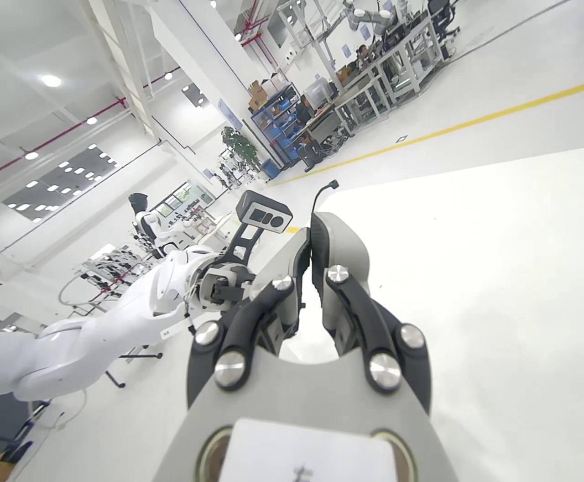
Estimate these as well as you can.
In this picture, how far from the camera is the white table at (457, 237) in metres? 0.40
So how far away from us is the point at (281, 125) in this picture in metres? 4.41
The point at (485, 441) from the white table at (457, 237), distance in metres? 0.30
Distance between the point at (402, 334) and the point at (383, 102) please
Give it in metres. 4.10
Camera distance of the point at (402, 334) in metres? 0.07
camera to the point at (496, 17) distance pls
Give it in metres. 3.48
Quick one: the point at (156, 129) nearer the lens than the point at (383, 102)? (Y/N) N
I want to know how far the point at (371, 323) is from the camera. Give it in metres. 0.07
